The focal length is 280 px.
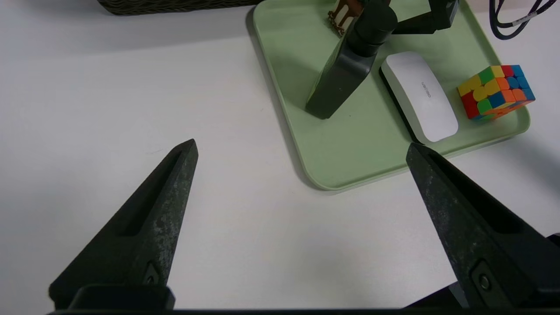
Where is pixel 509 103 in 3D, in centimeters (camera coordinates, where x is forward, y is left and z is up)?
(36.3, -30.0, 7.3)

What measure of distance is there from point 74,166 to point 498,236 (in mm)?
326

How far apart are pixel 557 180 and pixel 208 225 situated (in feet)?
1.64

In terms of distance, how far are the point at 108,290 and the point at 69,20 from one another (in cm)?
37.8

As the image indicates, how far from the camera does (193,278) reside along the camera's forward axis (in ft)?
0.88

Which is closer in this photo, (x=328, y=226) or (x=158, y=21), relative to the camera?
(x=328, y=226)

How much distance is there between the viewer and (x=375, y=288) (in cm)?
30.3

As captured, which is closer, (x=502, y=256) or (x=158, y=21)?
(x=502, y=256)

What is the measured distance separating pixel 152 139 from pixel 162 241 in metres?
0.24

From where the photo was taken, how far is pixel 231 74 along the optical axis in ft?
1.13

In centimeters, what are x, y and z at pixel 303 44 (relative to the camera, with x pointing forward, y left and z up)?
(38.0, -3.3, 15.5)

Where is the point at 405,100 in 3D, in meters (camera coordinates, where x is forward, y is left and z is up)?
(0.358, -0.161, 0.075)

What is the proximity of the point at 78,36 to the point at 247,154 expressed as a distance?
0.760 ft

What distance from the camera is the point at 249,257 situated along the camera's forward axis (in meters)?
0.28

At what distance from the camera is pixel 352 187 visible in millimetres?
334

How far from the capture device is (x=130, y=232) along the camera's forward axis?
0.07m

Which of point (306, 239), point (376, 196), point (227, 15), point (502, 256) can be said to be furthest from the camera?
point (227, 15)

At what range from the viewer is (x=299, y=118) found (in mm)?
343

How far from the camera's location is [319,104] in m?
0.32

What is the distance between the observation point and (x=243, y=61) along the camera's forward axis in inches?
13.89

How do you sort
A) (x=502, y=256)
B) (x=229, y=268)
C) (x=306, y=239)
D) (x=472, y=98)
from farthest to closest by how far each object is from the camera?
(x=472, y=98) > (x=306, y=239) > (x=229, y=268) > (x=502, y=256)

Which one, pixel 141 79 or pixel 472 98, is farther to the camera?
pixel 472 98

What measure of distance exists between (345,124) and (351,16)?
0.14 m
